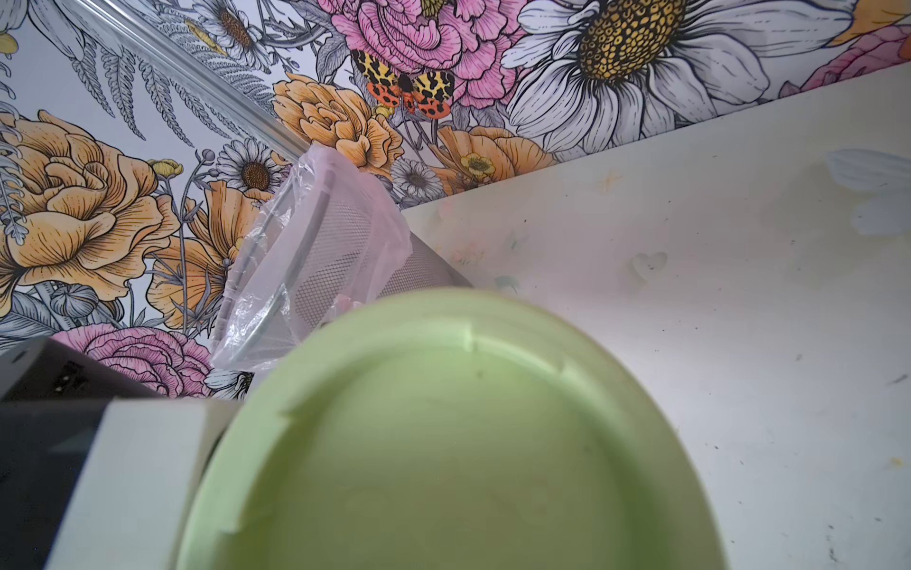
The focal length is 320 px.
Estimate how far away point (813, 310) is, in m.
0.25
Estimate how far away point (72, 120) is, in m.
0.50
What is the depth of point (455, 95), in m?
0.46
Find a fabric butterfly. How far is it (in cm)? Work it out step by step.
Pixel: (425, 91)
Endpoints: (365, 77), (451, 98)
Apparent size = √((451 − 365)² + (98 − 77)²) = 89 px
Physical size ≈ 13.7 cm
Depth = focal length × physical size ÷ apparent size = 320 × 13.7 ÷ 89 = 49.3 cm
